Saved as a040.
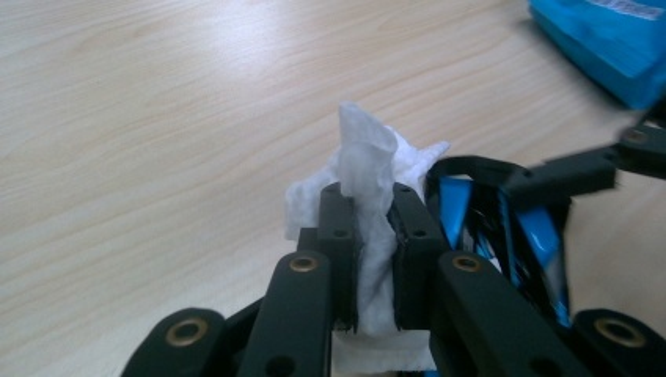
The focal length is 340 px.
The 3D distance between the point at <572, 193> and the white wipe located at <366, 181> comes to 0.106 m.
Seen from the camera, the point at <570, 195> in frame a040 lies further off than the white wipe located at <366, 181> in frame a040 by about 0.055 m.
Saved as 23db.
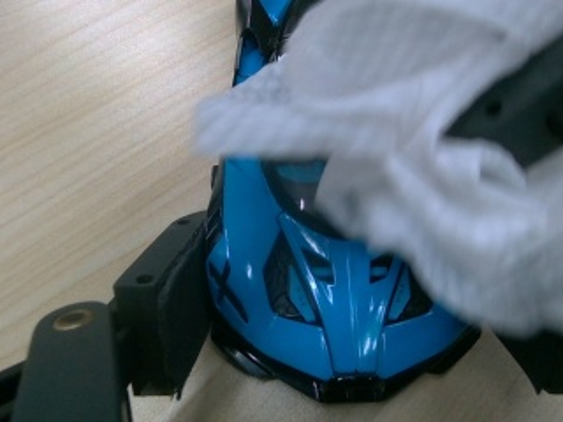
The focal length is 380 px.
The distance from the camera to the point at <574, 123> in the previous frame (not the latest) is 0.225 m.
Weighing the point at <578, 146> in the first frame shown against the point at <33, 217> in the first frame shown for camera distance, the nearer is the point at <33, 217> in the first frame shown.
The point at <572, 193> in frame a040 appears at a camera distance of 0.141 m.
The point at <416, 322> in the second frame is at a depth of 0.074 m.
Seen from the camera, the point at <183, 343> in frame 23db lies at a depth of 0.072 m.
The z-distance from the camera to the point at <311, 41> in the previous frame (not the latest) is 0.236 m.
